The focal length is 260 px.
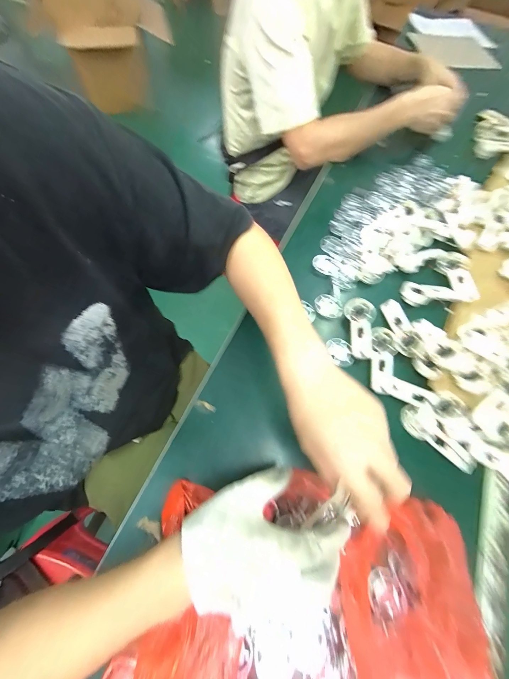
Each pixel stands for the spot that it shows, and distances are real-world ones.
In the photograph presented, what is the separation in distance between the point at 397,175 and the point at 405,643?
73.8cm

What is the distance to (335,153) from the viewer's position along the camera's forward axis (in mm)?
578

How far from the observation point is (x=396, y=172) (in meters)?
0.572

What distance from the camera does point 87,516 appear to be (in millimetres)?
684

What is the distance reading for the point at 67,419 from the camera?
1.078ft

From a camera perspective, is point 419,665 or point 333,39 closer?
point 419,665

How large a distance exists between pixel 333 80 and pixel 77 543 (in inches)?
56.41

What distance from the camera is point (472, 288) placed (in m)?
0.425

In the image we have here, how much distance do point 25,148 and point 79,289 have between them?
11.4 centimetres

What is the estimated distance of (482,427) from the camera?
0.339 meters

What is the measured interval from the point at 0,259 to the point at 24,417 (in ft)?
0.502

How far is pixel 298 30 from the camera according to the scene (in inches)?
18.68

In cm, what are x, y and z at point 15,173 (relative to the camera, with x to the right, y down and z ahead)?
(-15.2, -10.6, 16.3)

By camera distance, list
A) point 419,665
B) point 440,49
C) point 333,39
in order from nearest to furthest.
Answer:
1. point 419,665
2. point 333,39
3. point 440,49

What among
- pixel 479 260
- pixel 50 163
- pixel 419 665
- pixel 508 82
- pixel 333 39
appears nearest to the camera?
pixel 50 163

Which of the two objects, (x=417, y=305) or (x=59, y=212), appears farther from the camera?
(x=417, y=305)

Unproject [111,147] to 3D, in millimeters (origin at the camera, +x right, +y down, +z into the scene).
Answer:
(-112, -150, 201)

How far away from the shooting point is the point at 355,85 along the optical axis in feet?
2.512

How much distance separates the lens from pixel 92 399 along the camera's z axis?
35.6cm

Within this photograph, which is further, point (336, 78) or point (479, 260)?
point (336, 78)

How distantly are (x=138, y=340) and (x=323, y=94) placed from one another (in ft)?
2.813

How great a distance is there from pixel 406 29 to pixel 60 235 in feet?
4.618

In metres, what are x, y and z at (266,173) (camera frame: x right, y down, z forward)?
(0.037, -0.513, 0.792)
